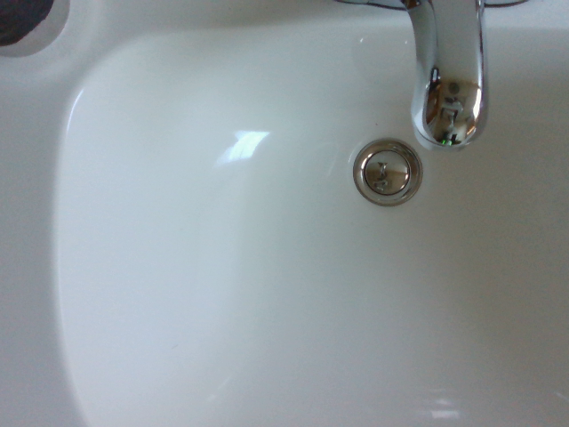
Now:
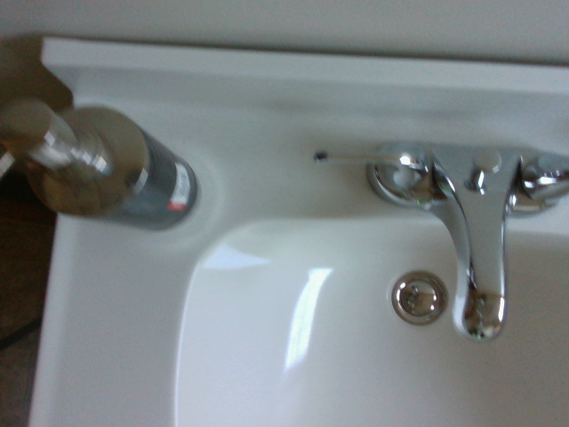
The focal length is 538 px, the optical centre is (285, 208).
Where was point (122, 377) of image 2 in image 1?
out of view
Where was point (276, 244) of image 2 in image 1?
[189, 81]
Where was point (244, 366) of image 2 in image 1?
[152, 240]
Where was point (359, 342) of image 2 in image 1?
[312, 227]
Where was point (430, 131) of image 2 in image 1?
out of view
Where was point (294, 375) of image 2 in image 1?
[227, 262]
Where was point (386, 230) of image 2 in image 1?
[329, 47]
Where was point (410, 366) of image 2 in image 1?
[376, 254]
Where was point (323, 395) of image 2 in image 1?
[266, 288]
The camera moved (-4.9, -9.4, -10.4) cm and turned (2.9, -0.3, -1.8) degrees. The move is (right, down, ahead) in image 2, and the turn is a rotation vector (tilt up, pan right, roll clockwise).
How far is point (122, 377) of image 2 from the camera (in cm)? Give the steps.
In image 1: out of view, so can't triangulate
Estimated depth ≈ 40.5 cm
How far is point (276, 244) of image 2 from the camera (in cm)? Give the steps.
In image 1: (189, 81)
Lens distortion: small
Corrected for the turn = (189, 81) rotated by (-2.9, 0.3, 1.8) degrees = (196, 107)
Disparity in y = 107 − 244 = -137 px
Pixels from centre = 107 − 208 = -101 px
Depth = (focal length × move down − pixels from centre × move ahead) ÷ disparity = (538 × (-9.4) − (-101) × (-10.4)) ÷ (-137) = (-5057.2 − 1050.4) ÷ (-137) = -6107.6 ÷ (-137) = 44.6 cm
